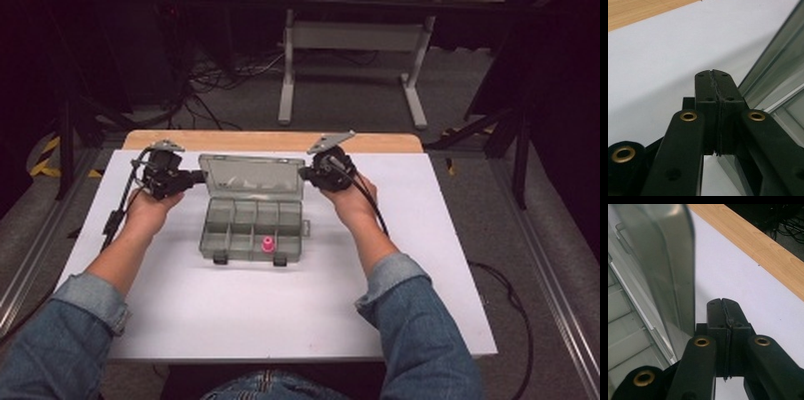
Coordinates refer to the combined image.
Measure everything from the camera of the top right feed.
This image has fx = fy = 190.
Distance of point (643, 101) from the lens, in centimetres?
Around 18.2 cm
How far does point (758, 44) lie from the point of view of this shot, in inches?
Around 9.9 in
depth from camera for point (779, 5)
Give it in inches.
Around 12.1 in
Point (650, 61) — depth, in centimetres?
Around 20.6 cm
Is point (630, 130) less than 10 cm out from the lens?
Nope
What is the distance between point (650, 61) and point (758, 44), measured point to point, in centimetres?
Around 14.0 cm
